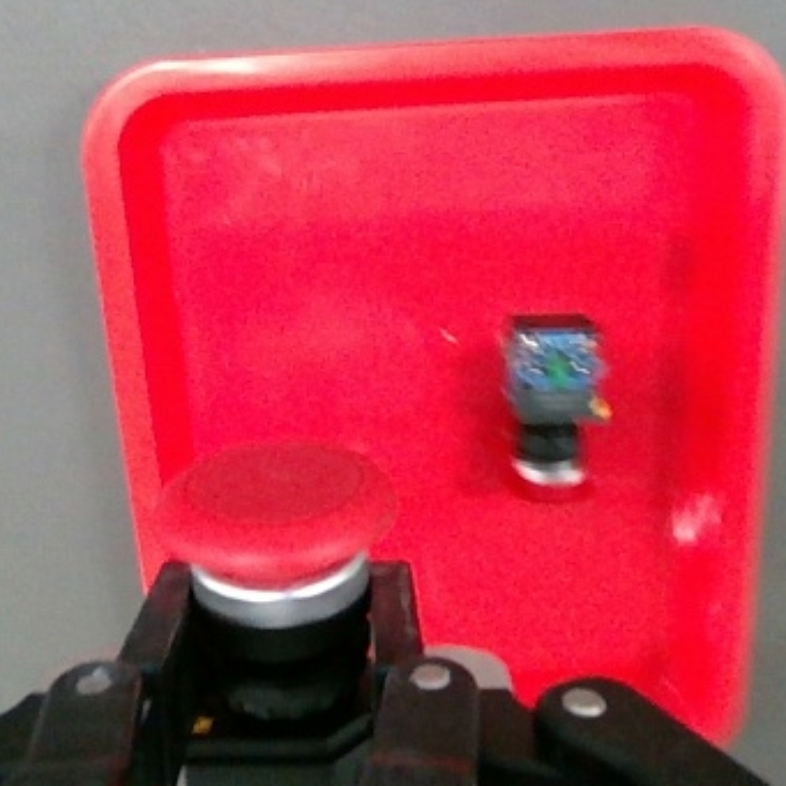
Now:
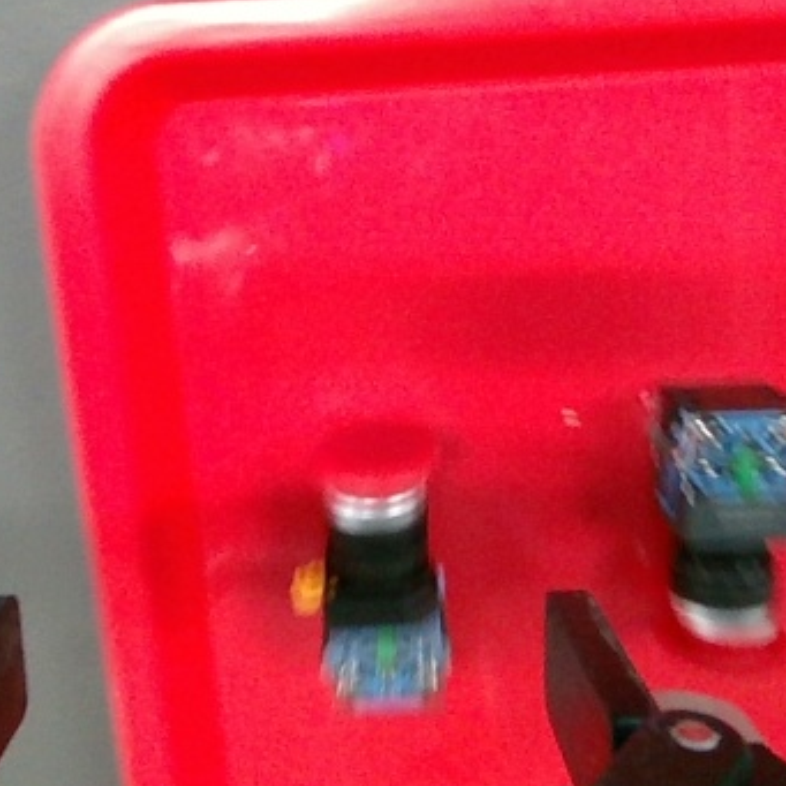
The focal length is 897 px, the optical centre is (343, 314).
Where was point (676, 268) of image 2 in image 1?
[518, 234]
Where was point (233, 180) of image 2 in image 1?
[215, 174]
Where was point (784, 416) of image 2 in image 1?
[581, 334]
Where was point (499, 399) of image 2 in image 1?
[399, 324]
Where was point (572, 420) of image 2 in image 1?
[451, 339]
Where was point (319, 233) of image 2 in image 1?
[274, 210]
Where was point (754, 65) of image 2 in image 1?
[568, 98]
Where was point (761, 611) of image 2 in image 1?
[570, 464]
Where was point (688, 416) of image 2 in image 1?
[520, 335]
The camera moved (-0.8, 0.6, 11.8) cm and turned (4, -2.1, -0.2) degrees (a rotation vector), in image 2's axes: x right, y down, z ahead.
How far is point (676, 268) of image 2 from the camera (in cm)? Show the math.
Same point in image 1: (518, 234)
Lens distortion: small
With the camera's turn undone = (518, 234) rotated by (-4, 2.1, 0.2) degrees = (552, 297)
Disparity in x = 552 - 676 = -124 px
Pixels from centre = 552 - 343 = 209 px
Depth = (focal length × move right - pixels from centre × move ahead) / disparity = (897 × (-0.8) - 209 × 11.8) / (-124) = (-717.6 - 2466.2) / (-124) = -3183.8 / (-124) = 25.7 cm
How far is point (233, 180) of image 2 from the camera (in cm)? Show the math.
Same point in image 1: (215, 174)
Lens distortion: small
With the camera's turn undone = (215, 174) rotated by (-4, 2.1, 0.2) degrees = (250, 238)
Disparity in y = 238 - 180 = 58 px
Pixels from centre = 238 - 314 = -76 px
Depth = (focal length × move down - pixels from centre × move ahead) / disparity = (897 × 0.6 - (-76) × 11.8) / 58 = (538.2 - (-896.8)) / 58 = 1435 / 58 = 24.7 cm
